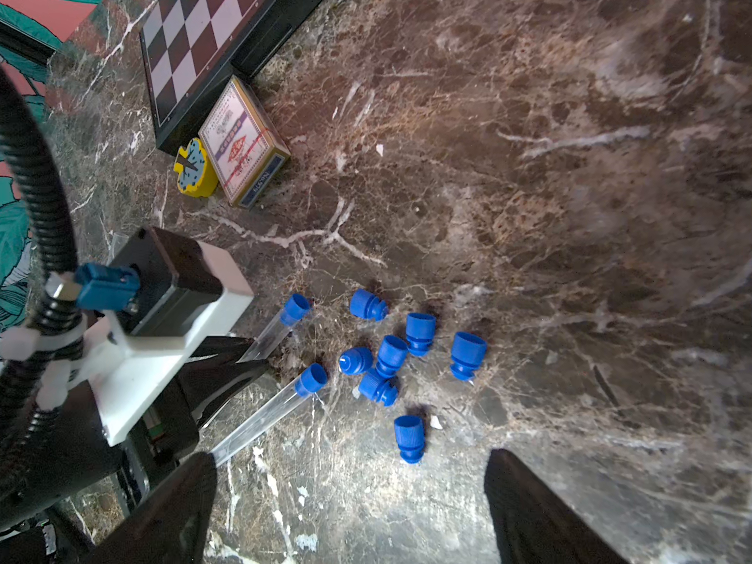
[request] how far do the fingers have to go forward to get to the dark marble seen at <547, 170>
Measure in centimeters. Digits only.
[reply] 10.3
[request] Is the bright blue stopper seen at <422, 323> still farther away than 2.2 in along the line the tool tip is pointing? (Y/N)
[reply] Y
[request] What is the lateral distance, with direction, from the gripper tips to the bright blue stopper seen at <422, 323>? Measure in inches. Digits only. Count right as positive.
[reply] +1.6
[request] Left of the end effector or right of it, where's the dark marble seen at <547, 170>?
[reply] right
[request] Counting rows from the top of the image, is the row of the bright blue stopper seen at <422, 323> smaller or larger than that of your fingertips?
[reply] smaller
